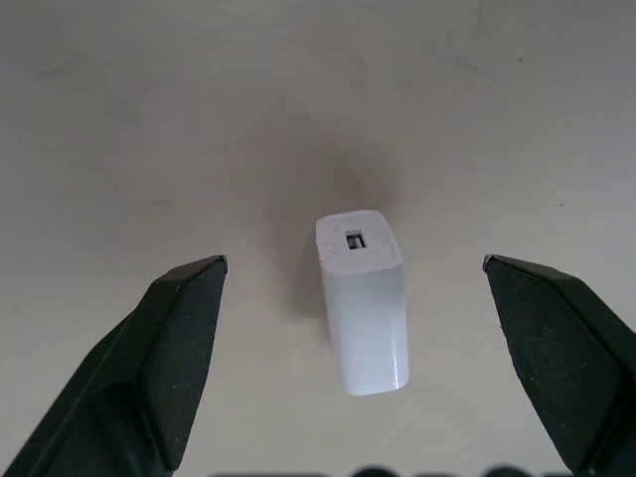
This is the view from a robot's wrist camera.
Operator: From this photo, how wide is the white charger at pixel (x=365, y=317)? No need to be exact.
Robot: 2 centimetres
Operator: What is the real-world size of the white charger at pixel (x=365, y=317) at its longest? No need to be exact.
Robot: 6 centimetres
Operator: camera to the white charger at pixel (x=365, y=317) distance pls
No need to be exact.
Robot: 11 centimetres
